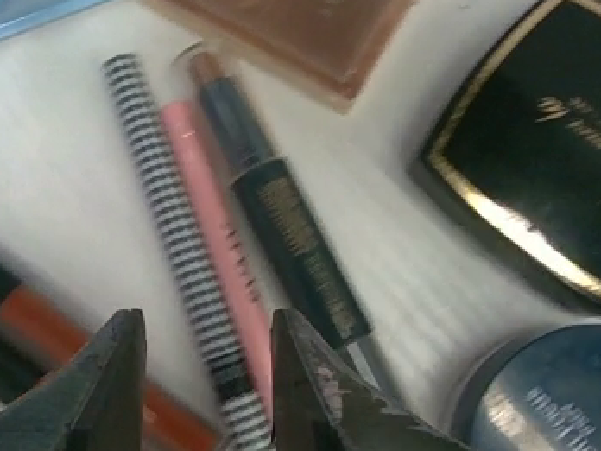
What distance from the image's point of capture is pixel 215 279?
0.627 ft

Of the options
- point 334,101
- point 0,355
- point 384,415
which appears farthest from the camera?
point 334,101

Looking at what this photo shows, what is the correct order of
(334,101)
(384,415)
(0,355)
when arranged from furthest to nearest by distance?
(334,101) → (0,355) → (384,415)

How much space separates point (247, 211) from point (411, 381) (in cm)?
6.0

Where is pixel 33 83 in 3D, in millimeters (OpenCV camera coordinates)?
(-74, -39, 201)

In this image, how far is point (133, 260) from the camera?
19.4 centimetres

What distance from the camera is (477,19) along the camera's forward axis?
213 mm

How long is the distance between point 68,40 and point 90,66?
10mm

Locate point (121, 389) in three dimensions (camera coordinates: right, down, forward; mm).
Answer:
(-26, 24, 106)

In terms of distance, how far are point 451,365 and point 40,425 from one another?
13.1 cm

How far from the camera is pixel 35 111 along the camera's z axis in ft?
0.655

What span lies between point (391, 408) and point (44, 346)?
0.112 meters

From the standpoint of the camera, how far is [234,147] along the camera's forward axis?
19.3 centimetres

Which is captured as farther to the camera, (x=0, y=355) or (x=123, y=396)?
(x=0, y=355)

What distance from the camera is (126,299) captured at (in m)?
0.192

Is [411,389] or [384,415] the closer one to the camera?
[384,415]

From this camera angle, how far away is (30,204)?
195 mm

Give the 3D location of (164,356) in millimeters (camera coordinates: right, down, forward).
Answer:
(-35, 34, 190)

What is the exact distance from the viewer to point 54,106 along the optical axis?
0.657ft

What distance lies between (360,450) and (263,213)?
4.40 inches

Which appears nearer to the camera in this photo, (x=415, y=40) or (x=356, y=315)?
(x=356, y=315)

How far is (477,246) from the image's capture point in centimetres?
20.1
